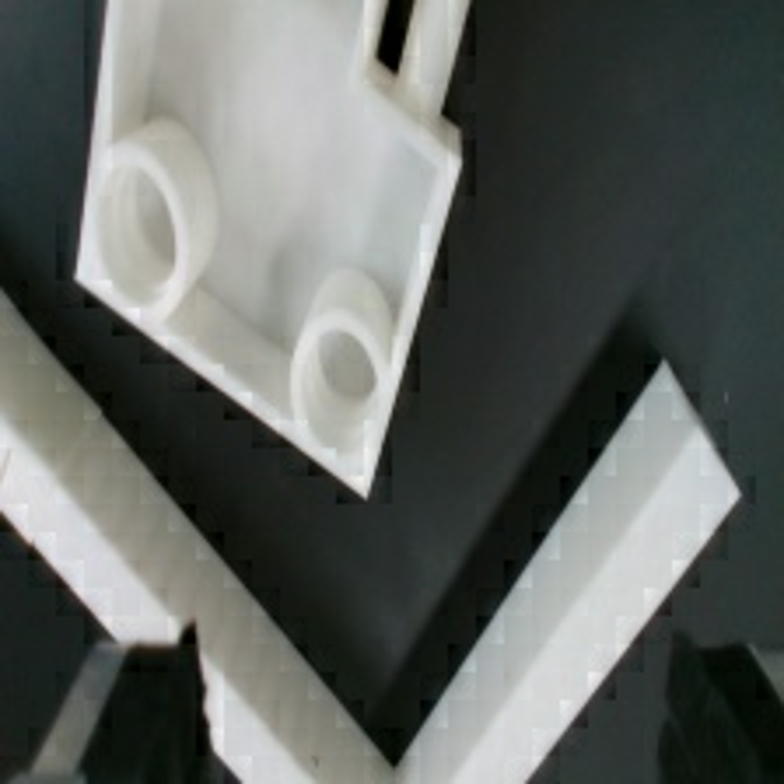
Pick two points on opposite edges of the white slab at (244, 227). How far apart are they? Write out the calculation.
Real size ≈ 10.7 cm
Edge pixels: (84, 209), (435, 250)
Size in pixels = sqrt((435 - 84)^2 + (250 - 209)^2) = 353 px
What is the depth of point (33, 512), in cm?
19.5
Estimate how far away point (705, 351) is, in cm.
19.5
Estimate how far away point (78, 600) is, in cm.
23.9
